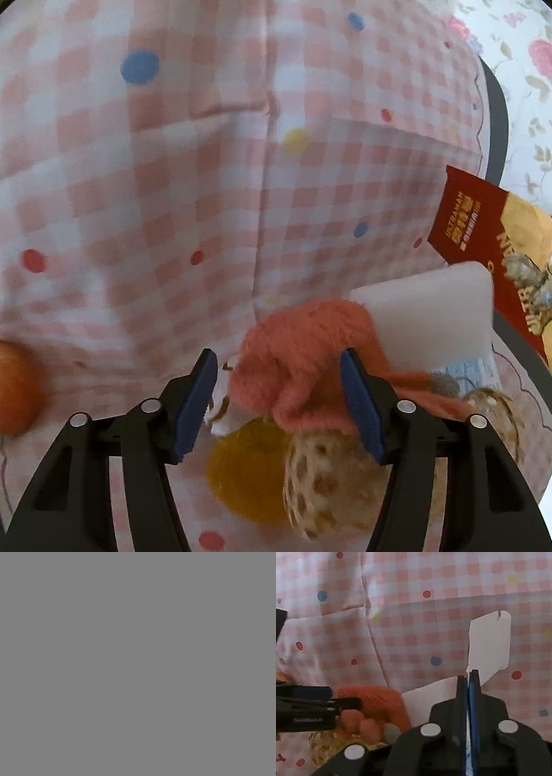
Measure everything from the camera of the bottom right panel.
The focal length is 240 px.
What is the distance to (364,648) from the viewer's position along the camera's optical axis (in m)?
0.35

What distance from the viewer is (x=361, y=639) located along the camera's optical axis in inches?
13.44

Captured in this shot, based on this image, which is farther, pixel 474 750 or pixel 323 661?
pixel 323 661

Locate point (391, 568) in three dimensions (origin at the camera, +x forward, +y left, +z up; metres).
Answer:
(0.295, 0.032, 0.121)

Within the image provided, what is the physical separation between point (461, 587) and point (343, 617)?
0.17 meters

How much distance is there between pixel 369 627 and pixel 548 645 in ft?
0.81

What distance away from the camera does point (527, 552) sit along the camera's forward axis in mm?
255

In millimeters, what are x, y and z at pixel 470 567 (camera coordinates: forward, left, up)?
(277, -69, 121)

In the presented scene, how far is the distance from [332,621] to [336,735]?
168 mm

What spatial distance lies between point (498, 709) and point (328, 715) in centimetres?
15.9

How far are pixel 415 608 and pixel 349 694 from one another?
0.14 metres

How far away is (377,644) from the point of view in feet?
1.12

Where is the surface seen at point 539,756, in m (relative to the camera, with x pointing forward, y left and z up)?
(0.061, -0.036, -0.029)

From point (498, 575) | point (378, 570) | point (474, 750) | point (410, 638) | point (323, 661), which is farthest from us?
point (323, 661)

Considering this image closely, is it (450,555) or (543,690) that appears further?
(543,690)

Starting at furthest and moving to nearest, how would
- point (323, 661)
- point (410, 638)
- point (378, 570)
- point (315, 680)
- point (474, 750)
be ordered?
point (315, 680)
point (323, 661)
point (410, 638)
point (378, 570)
point (474, 750)

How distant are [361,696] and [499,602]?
0.676 feet

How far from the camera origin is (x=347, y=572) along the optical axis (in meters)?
0.30

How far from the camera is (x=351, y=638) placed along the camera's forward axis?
1.121ft

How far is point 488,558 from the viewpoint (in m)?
0.27

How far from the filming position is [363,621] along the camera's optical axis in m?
0.33

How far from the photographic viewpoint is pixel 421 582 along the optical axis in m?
0.29
